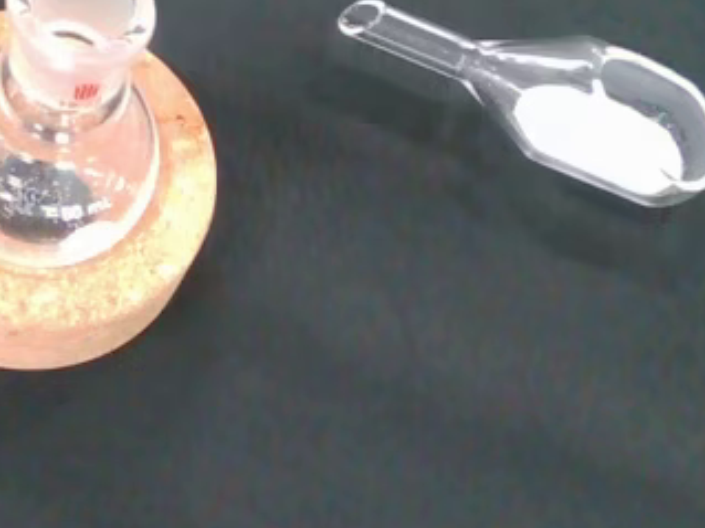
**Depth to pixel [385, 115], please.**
36.0 cm

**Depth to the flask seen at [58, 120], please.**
25.9 cm

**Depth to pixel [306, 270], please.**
33.5 cm

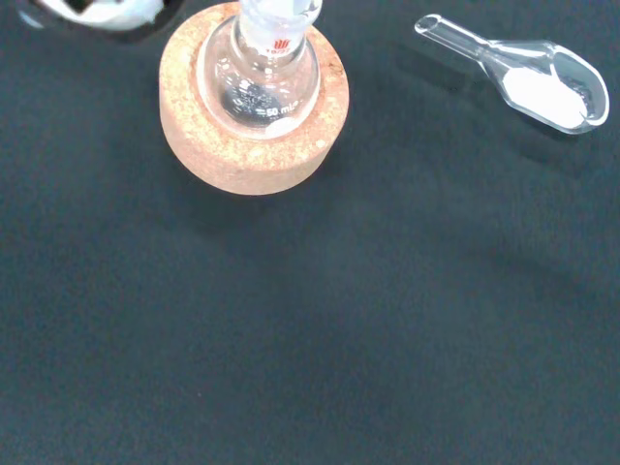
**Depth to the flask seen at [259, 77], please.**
22.7 cm

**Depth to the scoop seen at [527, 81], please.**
30.2 cm

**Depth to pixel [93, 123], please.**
25.3 cm

